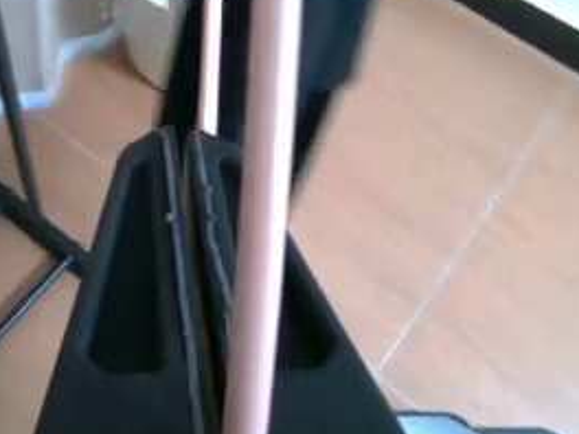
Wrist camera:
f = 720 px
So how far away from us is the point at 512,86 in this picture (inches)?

Around 62.4 in

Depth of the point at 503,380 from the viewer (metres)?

Around 1.290 m

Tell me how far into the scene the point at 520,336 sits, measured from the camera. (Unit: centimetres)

Around 133.3 cm

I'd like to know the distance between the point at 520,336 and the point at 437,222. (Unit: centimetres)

Around 23.6 cm

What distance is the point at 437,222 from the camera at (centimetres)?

Around 140.6 cm

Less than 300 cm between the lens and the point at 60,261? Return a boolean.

True

